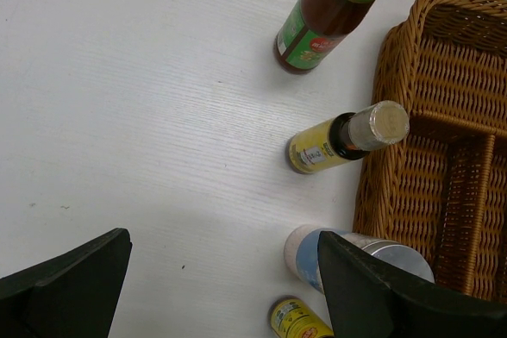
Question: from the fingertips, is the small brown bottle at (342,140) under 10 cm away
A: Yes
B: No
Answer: B: No

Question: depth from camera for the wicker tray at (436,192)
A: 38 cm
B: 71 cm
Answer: A: 38 cm

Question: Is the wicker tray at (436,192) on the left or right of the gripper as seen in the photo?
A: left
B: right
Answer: B: right

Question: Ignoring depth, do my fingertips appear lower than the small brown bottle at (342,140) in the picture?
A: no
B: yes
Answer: B: yes

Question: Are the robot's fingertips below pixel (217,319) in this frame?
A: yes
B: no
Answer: B: no

